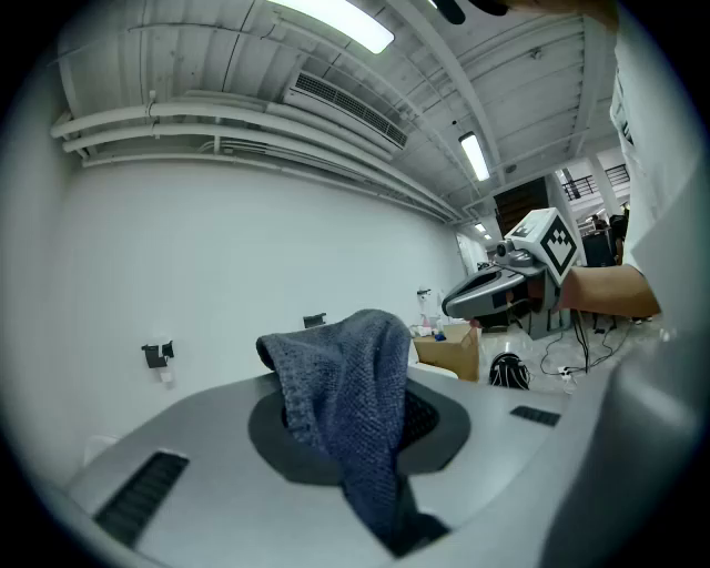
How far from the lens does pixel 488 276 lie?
19.9cm

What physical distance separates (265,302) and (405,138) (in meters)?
2.048

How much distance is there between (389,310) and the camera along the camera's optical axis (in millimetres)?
1911

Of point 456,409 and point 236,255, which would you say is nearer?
point 456,409

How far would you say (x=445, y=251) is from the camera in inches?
137.42

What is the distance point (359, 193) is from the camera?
2.030 metres

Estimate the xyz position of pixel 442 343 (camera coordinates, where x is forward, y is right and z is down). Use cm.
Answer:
(128.2, 74.7, 53.7)

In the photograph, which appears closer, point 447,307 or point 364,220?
point 447,307

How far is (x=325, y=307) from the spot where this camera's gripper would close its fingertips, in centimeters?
133.7

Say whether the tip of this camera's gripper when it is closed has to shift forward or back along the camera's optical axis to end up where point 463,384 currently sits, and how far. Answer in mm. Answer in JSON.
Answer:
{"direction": "back", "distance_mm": 49}

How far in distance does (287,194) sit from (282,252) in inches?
22.84

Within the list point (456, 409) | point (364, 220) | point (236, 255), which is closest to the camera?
point (456, 409)

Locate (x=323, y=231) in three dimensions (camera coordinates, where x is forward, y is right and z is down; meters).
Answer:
(1.560, -0.295, -0.471)

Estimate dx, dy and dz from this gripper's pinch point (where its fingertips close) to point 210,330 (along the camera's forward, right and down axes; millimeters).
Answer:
(739, -920, 263)

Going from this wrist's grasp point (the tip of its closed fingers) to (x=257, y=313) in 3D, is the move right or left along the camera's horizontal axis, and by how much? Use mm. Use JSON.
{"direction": "left", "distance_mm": 680}

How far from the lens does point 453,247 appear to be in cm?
392.7

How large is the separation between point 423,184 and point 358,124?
1963 millimetres

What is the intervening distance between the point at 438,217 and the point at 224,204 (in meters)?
3.796

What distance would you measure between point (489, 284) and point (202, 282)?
53.02 inches

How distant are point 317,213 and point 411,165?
5.602 feet

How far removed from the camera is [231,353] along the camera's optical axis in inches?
35.37

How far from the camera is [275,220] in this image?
50.52 inches

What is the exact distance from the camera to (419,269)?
8.362 ft

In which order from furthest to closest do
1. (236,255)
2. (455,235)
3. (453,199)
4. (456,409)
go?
(455,235)
(453,199)
(236,255)
(456,409)

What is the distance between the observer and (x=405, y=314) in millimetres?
2078

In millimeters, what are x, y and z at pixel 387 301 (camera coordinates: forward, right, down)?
(1914, 390, 243)

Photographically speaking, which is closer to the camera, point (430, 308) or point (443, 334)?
point (443, 334)
